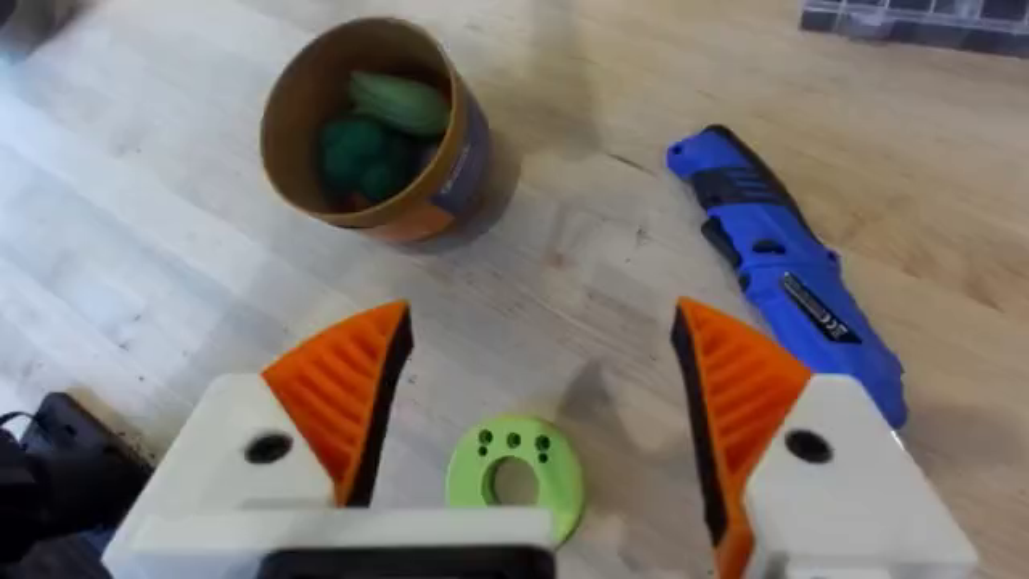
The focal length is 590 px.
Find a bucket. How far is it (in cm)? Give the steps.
Pixel: (377, 45)
Opposite edges: (309, 45), (435, 233)
Size in pixels = sqrt((435 - 309)^2 + (233 - 45)^2) = 226 px
Actual size: about 14.9 cm
Distance from the camera = focal length * actual size / size in pixels = 590 * 14.9 / 226 = 38.9 cm
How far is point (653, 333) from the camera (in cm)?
38.1
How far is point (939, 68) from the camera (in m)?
0.364
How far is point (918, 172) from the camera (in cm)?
35.5
